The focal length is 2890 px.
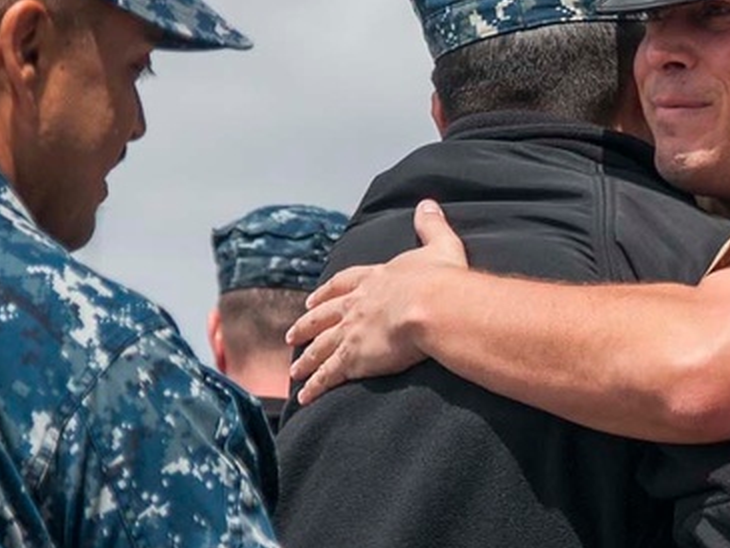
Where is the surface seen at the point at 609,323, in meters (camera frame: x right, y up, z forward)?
(0.34, -0.07, 4.08)

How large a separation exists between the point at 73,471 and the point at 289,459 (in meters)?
1.36

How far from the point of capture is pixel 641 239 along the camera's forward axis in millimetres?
4400

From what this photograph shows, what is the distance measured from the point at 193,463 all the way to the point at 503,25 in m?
1.67

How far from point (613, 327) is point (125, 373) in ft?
3.71

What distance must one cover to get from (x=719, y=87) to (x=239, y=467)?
1.52 m

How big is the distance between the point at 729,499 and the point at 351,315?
2.21 ft

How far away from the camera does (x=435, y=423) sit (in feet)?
14.0

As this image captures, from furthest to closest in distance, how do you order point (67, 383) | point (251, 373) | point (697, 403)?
point (251, 373) → point (697, 403) → point (67, 383)

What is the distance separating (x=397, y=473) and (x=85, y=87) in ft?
3.43

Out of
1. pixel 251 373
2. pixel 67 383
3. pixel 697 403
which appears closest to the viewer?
pixel 67 383

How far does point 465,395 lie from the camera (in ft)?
14.0

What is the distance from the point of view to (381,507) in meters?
4.22

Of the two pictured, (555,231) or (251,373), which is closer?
(555,231)

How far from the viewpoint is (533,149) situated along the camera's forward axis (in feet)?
14.9

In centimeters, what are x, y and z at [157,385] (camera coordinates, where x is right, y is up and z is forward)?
(-22, -12, 314)

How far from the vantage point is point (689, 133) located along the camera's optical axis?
4498 mm

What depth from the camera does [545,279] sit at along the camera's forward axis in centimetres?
434

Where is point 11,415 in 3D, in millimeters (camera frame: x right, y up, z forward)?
(-370, -148, 3045)

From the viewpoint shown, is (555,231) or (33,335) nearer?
(33,335)

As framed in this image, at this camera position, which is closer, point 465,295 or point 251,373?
point 465,295

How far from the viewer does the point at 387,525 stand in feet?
13.7

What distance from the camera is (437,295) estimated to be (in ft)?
13.9
